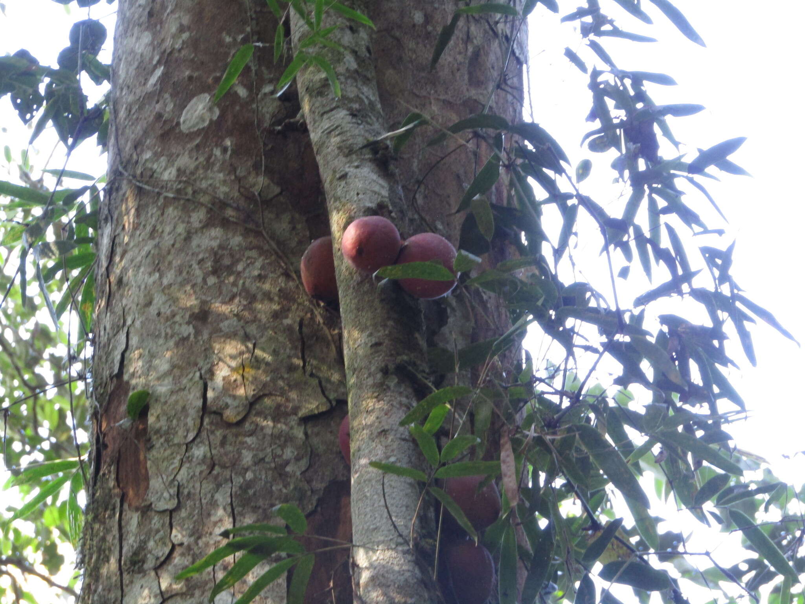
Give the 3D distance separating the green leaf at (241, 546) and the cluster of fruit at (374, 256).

Best guess: 0.35 m.

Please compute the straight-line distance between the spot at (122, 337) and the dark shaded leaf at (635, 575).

Estimated: 0.72 m.

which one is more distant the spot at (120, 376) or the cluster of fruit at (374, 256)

The spot at (120, 376) is farther.

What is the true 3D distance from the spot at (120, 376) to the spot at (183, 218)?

About 0.23 m, straight-line.

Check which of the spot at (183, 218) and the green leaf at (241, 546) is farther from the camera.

The spot at (183, 218) is further away.

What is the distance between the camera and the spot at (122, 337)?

Depth: 1.49 m.

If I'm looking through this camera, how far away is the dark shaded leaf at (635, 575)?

1.30 m.

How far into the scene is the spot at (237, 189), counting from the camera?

Depth: 1.55 m.

